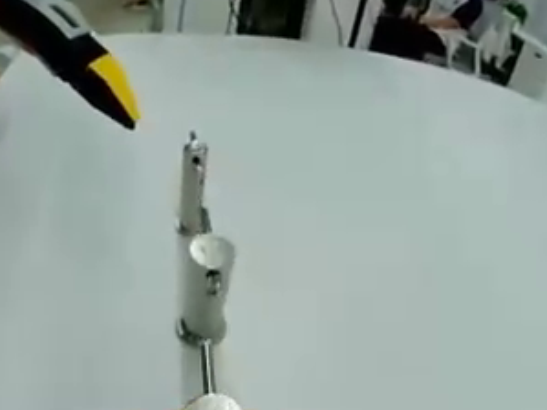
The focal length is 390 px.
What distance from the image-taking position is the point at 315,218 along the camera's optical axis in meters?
0.282

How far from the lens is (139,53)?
1.524 ft

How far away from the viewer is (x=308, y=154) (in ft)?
1.129

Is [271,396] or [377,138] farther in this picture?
[377,138]

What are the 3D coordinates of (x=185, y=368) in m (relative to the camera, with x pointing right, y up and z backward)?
(-0.042, -0.082, -0.178)

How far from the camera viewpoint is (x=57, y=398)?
0.484 feet

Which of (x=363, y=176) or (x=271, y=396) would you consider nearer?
(x=271, y=396)

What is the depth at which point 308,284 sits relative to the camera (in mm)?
236

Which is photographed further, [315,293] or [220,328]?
[315,293]

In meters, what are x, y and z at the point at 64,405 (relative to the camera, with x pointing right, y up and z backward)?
(-0.096, -0.095, -0.146)

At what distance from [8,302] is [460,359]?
279mm

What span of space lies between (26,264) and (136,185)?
0.100 m

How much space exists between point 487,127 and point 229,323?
51.9 centimetres

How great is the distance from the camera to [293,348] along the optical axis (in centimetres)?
20.0

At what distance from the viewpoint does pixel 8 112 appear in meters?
0.320

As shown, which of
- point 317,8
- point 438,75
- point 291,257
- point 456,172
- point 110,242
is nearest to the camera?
point 110,242

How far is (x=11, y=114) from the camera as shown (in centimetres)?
31.7

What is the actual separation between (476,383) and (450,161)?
263 mm

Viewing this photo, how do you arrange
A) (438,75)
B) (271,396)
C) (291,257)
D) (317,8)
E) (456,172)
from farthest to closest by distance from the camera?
(317,8) > (438,75) > (456,172) > (291,257) > (271,396)

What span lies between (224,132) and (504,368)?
0.978ft

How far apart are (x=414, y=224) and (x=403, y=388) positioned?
5.73 inches

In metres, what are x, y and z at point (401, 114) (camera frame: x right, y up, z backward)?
(0.165, 0.115, -0.465)

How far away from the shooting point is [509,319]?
9.86 inches
